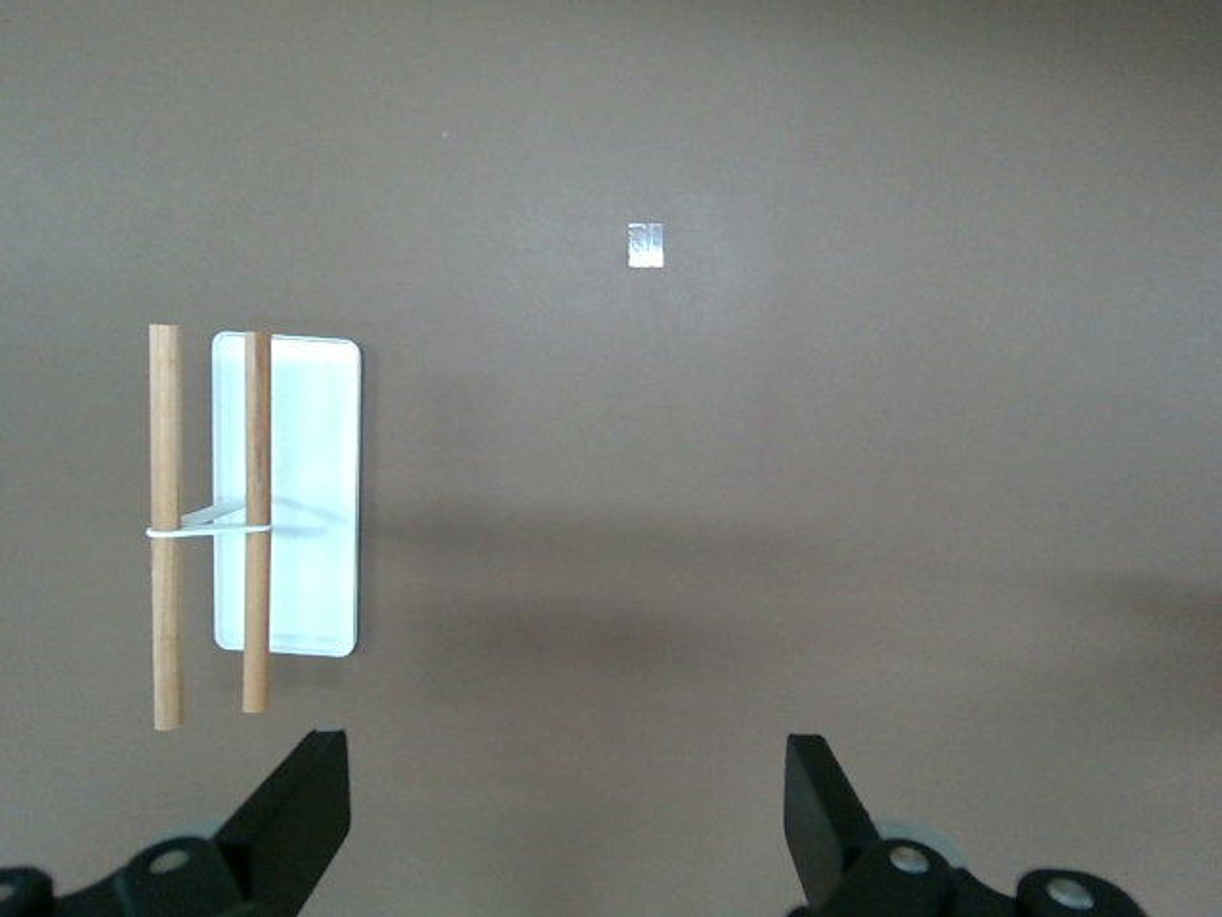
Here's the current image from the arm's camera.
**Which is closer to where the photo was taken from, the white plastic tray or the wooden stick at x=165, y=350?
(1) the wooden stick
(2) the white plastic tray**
(1) the wooden stick

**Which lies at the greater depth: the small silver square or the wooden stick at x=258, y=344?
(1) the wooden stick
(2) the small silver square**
(2) the small silver square

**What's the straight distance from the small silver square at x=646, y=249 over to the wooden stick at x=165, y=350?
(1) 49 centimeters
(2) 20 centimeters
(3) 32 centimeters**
(3) 32 centimeters

